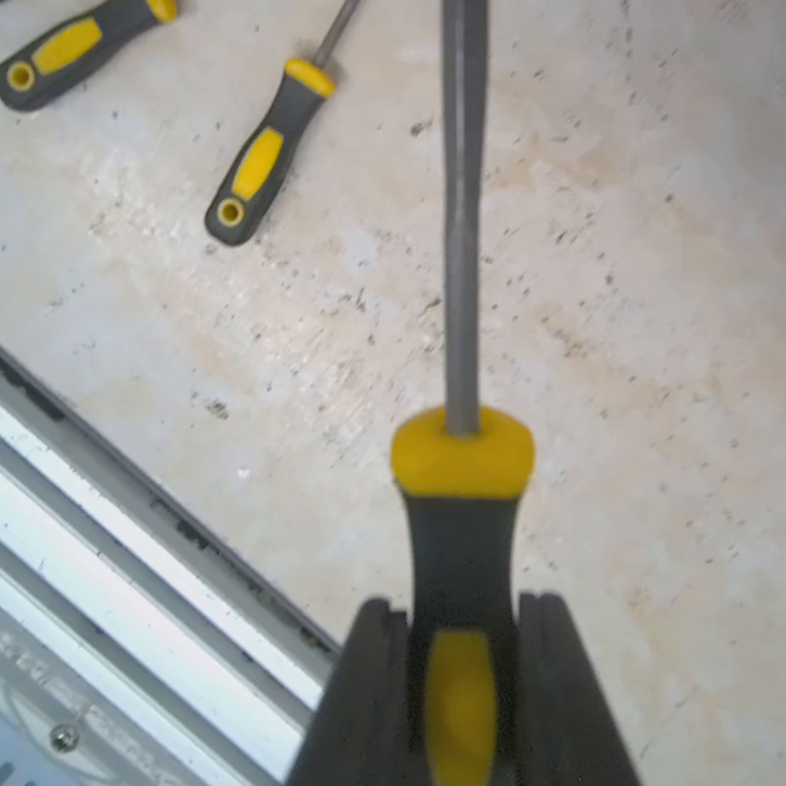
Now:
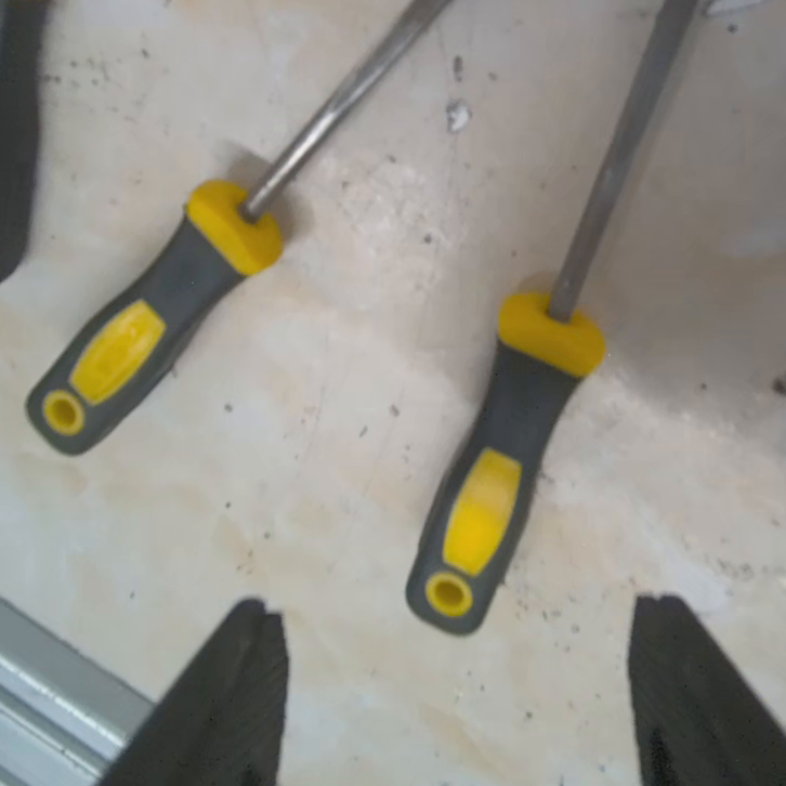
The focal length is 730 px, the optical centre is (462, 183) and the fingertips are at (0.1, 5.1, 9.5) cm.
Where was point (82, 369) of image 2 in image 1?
[42, 51]
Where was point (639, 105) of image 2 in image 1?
out of view
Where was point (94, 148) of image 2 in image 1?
out of view
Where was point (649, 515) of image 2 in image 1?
[344, 200]
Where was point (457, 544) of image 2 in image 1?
[241, 181]
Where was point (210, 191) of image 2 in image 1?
out of view
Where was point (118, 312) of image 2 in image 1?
[76, 22]
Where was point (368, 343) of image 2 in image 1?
[211, 84]
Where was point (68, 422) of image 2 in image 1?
[22, 83]
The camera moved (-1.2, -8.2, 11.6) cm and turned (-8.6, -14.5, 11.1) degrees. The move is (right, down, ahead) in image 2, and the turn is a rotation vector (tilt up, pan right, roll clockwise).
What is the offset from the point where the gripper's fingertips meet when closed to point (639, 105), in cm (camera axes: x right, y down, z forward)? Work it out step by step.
Same point in image 1: out of view, so can't triangulate
Depth by eye ≈ 10.4 cm
Right of the camera = (x - centre x) × depth / focal length = (639 - 462) × 10.4 / 730 = 2.5 cm
Down from the camera = (y - centre y) × depth / focal length = (105 - 183) × 10.4 / 730 = -1.1 cm
From the fingertips = (right, down, depth) - fingertips = (2.5, -1.1, 10.4) - (0.1, 5.1, 9.5) = (2.4, -6.2, 0.9) cm
If I closed now, would that point be between the fingertips? no
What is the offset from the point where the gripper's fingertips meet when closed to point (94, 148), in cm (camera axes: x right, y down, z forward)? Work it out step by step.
Same point in image 1: out of view, so can't triangulate
Depth by eye ≈ 13.0 cm
Right of the camera = (x - centre x) × depth / focal length = (94 - 462) × 13.0 / 730 = -6.6 cm
Down from the camera = (y - centre y) × depth / focal length = (148 - 183) × 13.0 / 730 = -0.6 cm
From the fingertips = (right, down, depth) - fingertips = (-6.6, -0.6, 13.0) - (0.1, 5.1, 9.5) = (-6.7, -5.7, 3.5) cm
If I closed now, would that point be between the fingertips? no
